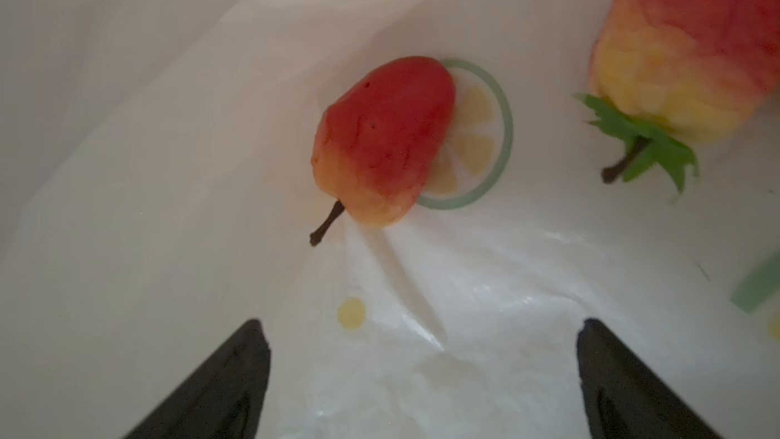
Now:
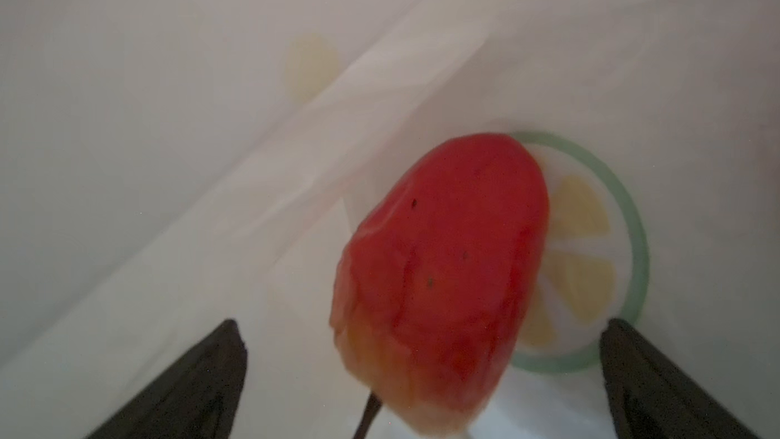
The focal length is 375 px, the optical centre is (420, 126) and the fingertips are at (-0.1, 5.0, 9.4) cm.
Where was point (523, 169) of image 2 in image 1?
[439, 74]
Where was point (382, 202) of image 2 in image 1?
[349, 89]
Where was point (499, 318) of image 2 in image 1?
[412, 145]
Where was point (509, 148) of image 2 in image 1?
[432, 64]
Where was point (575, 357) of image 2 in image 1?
[469, 197]
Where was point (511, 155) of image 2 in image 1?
[433, 67]
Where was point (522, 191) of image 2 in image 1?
[437, 84]
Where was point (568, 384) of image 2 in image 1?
[464, 213]
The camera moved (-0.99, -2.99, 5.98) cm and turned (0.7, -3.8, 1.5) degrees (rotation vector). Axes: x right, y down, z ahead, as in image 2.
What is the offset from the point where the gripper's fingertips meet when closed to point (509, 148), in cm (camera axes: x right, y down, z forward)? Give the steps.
In image 1: (432, 64)
Lens distortion: small, but non-square pixels can throw off triangulation
Depth by eye: about 11.5 cm
Right of the camera = (x - centre x) * depth / focal length = (509 - 420) * 11.5 / 375 = 2.7 cm
Down from the camera = (y - centre y) * depth / focal length = (148 - 126) * 11.5 / 375 = 0.7 cm
Offset = (right, down, depth) - fingertips = (2.7, 0.7, 11.5) - (-0.1, 5.0, 9.4) = (2.8, -4.3, 2.1) cm
Would closing now pinch that exact spot? no
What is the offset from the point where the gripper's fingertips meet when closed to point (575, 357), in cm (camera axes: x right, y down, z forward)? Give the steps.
In image 1: (469, 197)
Lens distortion: small
Without the rotation = (469, 197) rotated by (-0.7, 3.8, -1.5) degrees = (497, 201)
Shift in y = 201 - 357 = -156 px
Pixels from centre = 201 - 126 = 75 px
Depth = (focal length * move down - pixels from centre * move ahead) / shift = (375 * (-2.99) - 75 * 5.98) / (-156) = (-1121.25 - 448.5) / (-156) = -1569.75 / (-156) = 10.1 cm
Right of the camera: about 4.1 cm
Down from the camera: about 5.8 cm
Offset = (right, down, depth) - fingertips = (4.1, 5.8, 10.1) - (-0.1, 5.0, 9.4) = (4.2, 0.8, 0.7) cm
Would closing now pinch that exact spot? maybe
